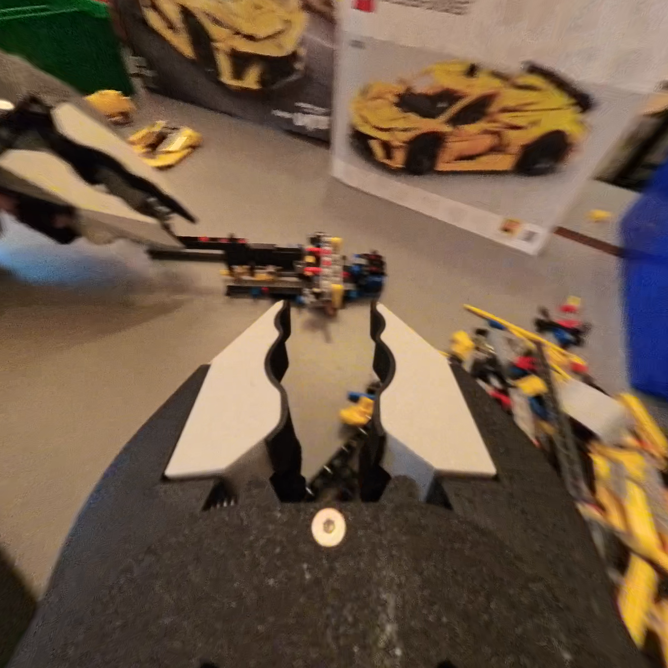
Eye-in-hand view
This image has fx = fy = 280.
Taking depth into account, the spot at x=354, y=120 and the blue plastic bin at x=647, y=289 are 33.4 cm apart.
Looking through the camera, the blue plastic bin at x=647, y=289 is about 25.0 cm away.
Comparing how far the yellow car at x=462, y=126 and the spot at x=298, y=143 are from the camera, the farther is the spot at x=298, y=143.
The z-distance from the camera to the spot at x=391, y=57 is 26.6 cm.
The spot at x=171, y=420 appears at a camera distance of 7.4 cm.
